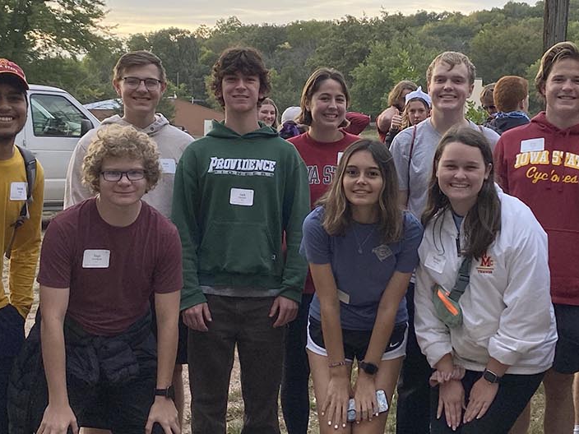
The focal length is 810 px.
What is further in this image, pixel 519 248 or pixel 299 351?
pixel 299 351

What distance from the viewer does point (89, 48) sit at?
27116 mm

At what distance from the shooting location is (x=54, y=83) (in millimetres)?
28341

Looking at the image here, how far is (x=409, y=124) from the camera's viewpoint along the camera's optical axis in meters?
6.52

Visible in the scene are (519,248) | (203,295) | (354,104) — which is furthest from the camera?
(354,104)

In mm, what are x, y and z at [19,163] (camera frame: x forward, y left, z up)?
(3594, 1150, 231)

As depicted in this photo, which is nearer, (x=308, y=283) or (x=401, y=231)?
(x=401, y=231)

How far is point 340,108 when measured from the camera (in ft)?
14.3

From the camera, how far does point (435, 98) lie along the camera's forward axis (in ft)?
13.2

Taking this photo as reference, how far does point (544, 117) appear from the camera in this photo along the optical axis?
3.78 m

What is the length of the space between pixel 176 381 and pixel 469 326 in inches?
68.0

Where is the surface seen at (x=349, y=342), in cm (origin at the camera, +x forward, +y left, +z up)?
(355, -26, -55)

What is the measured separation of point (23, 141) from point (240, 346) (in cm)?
952

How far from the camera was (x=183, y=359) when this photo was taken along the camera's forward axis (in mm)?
4137

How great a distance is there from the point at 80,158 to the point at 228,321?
1.05 m

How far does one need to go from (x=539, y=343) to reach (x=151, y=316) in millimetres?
1681

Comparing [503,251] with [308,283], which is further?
[308,283]

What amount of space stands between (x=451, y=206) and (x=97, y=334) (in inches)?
61.4

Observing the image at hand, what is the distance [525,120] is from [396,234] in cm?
254

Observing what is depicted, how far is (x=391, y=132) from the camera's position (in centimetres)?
668

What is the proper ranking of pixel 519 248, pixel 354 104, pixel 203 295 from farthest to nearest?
pixel 354 104
pixel 203 295
pixel 519 248

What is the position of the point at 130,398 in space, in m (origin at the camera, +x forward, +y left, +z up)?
(3.45, 0.66, -0.75)

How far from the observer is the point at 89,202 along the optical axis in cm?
339
